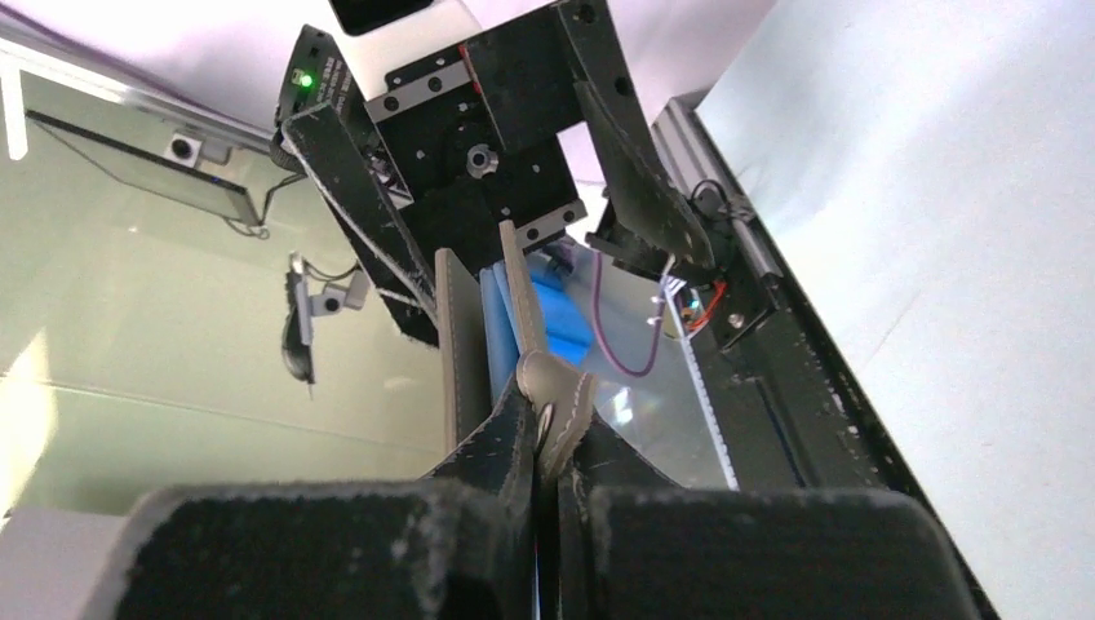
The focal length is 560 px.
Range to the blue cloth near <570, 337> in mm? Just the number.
778
